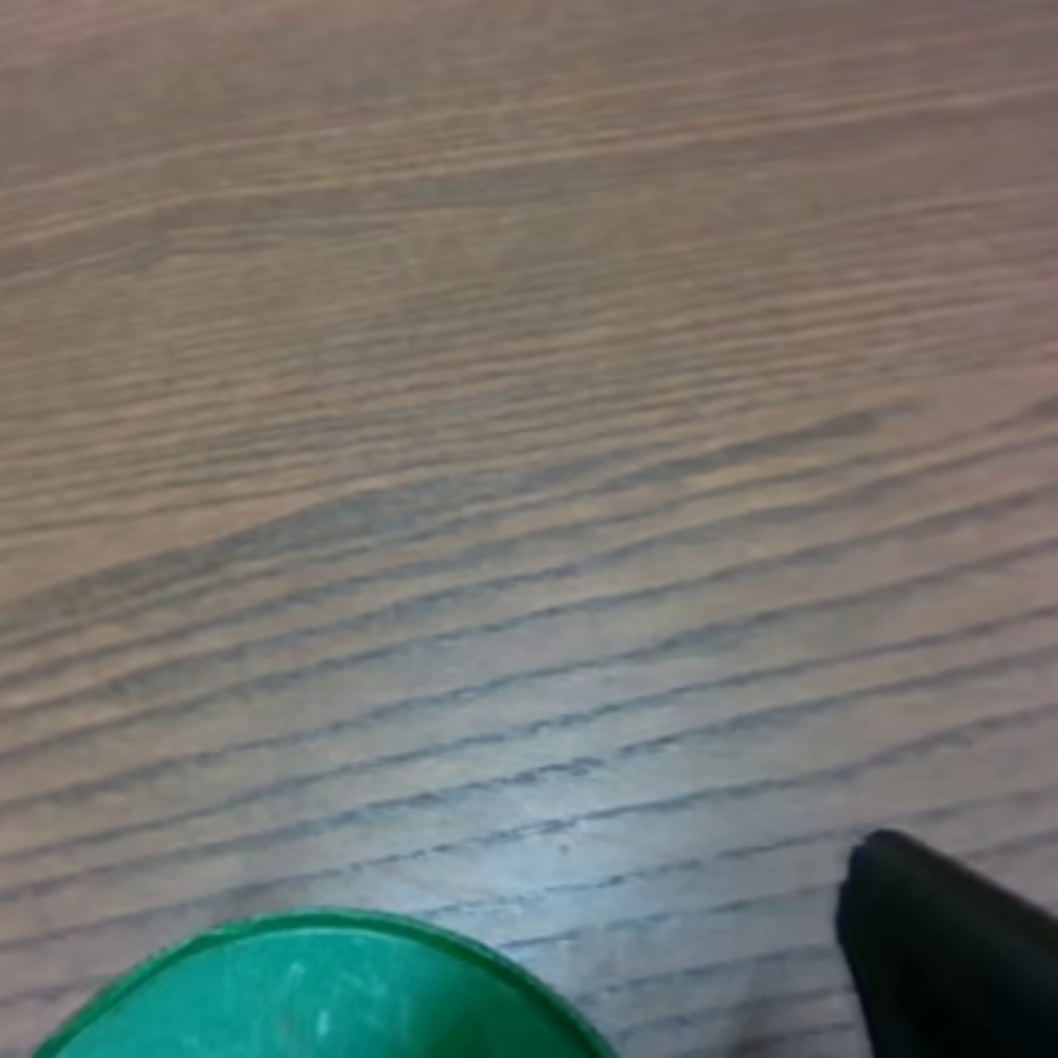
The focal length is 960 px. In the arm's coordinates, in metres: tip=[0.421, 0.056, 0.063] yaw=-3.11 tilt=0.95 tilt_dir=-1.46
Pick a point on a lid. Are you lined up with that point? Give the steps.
Lid: pixel (295, 983)
Where the gripper would land, going straight down: (448, 951)
Gap right in the picture: about -0.006 m
Gap up in the picture: about -0.011 m
Picture right, in the arm's axes = (cos(yaw), sin(yaw)) = (cos(-3.11), sin(-3.11)) = (-1.000, -0.032)
Picture up, in the arm's axes = (-sin(yaw), cos(yaw)) = (0.032, -1.000)
Move = gap right * picture right + gap up * picture up = -0.006 * (-1.000, -0.032) + (-0.011) * (0.032, -1.000) = (0.006, 0.011) m
Target = tip + move = (0.421, 0.056) + (0.006, 0.011) = (0.427, 0.067) m
Distance to move = sqrt(0.006^2 + 0.011^2) = 0.013 m
Lined up (within 0.02 m)? 0.013 < 0.02, so yes
